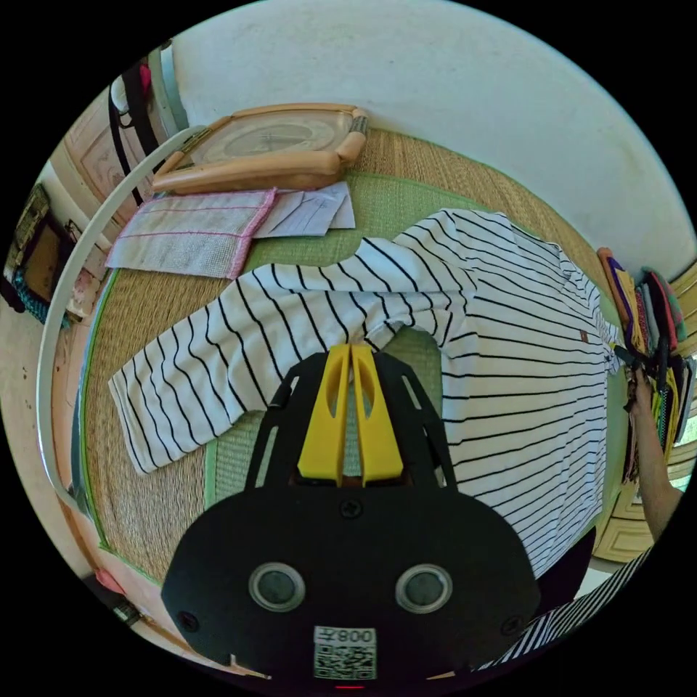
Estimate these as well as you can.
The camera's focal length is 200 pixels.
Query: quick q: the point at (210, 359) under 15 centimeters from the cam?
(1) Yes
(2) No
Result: 2
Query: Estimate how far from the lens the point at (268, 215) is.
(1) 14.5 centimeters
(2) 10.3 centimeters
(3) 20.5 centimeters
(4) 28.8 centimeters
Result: 4
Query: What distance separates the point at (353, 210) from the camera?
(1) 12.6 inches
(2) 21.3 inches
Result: 1
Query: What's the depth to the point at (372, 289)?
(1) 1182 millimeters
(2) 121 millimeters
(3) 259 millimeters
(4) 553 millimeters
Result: 3
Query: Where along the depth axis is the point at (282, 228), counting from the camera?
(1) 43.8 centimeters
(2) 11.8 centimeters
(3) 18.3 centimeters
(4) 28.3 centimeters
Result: 4
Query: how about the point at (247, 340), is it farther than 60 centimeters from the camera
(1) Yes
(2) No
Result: 2
